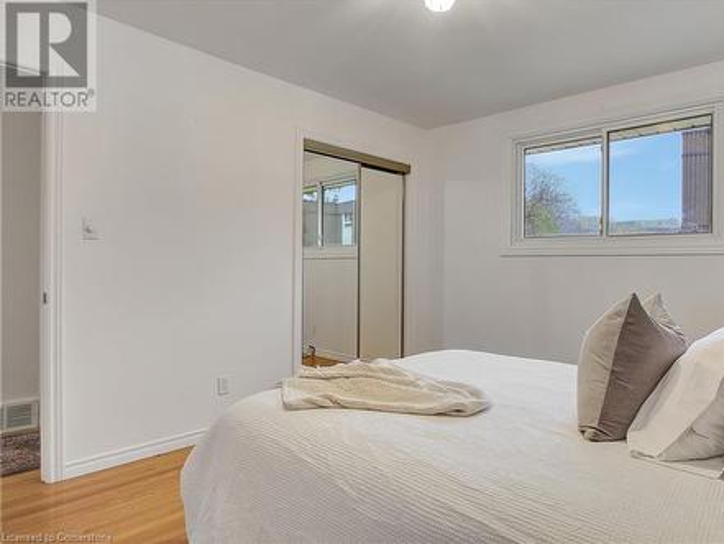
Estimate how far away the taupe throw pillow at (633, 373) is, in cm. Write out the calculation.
Endpoints: (663, 302), (577, 428)
True size: about 41.1 cm
Apparent size = sqrt((663 - 577)^2 + (428 - 302)^2) = 153 px
Focal length: about 470 px
Distance from the camera = focal length * true size / apparent size = 470 * 41.1 / 153 = 126.3 cm
